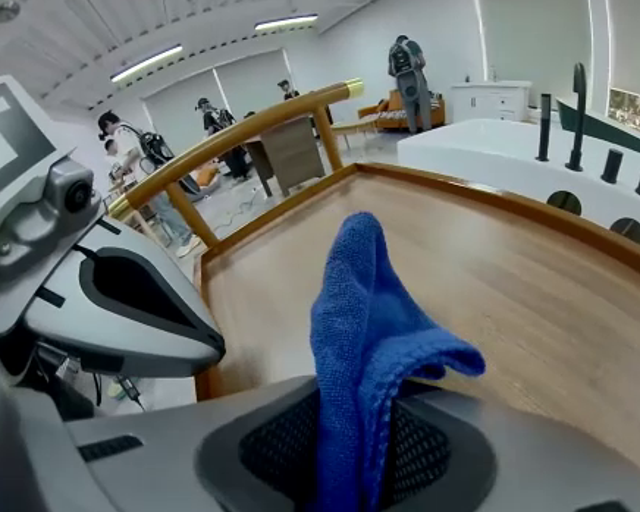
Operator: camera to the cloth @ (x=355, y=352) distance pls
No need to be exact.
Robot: Approximately 0.09 m.
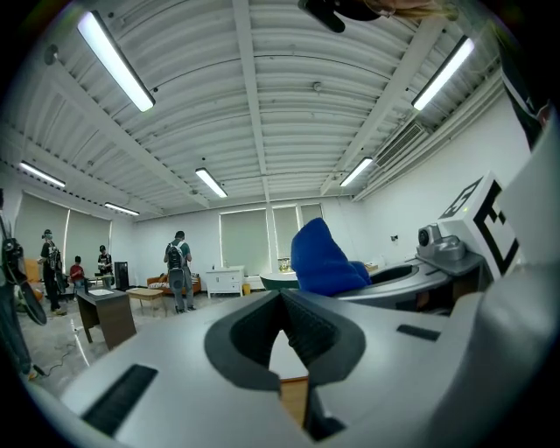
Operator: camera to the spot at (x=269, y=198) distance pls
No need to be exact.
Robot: Approximately 3.95 m.
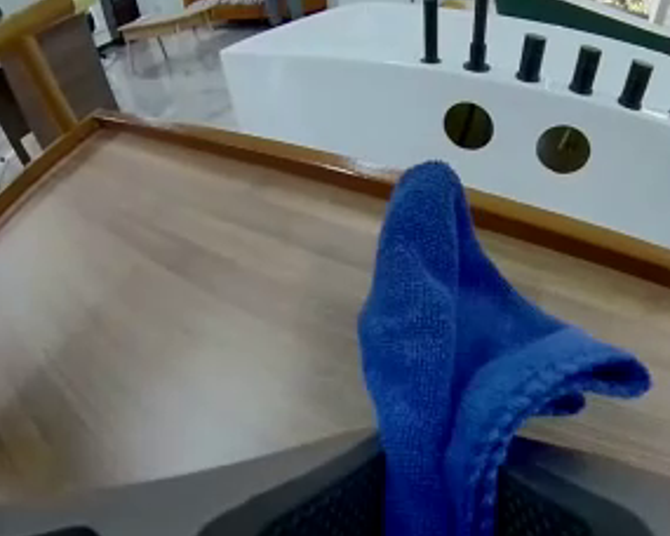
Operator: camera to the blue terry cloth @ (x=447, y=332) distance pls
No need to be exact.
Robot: Approximately 0.10 m.
